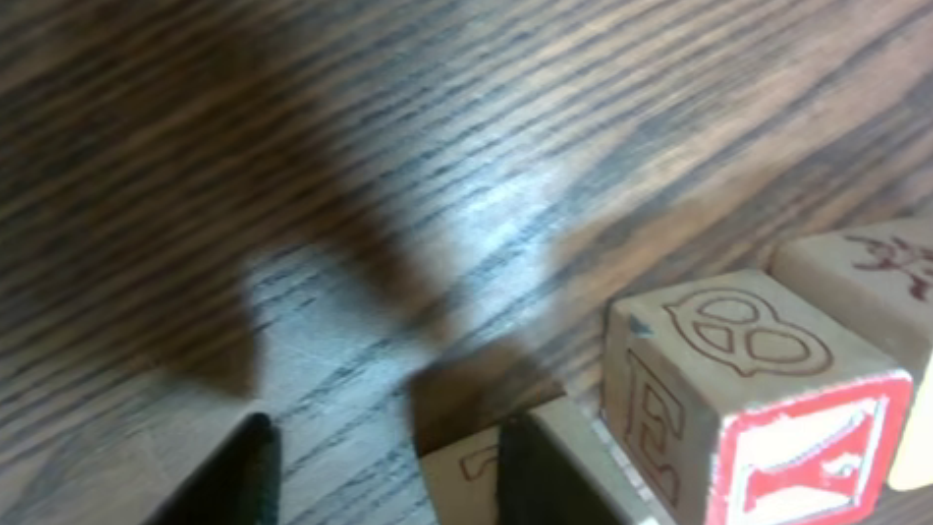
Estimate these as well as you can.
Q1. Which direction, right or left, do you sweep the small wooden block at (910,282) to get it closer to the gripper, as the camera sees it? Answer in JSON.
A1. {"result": "left"}

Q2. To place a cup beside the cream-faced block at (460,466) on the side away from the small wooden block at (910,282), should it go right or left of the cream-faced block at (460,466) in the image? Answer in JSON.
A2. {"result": "left"}

